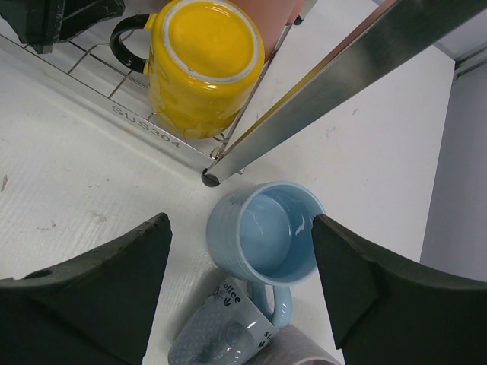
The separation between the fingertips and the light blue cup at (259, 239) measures 184 millimetres.
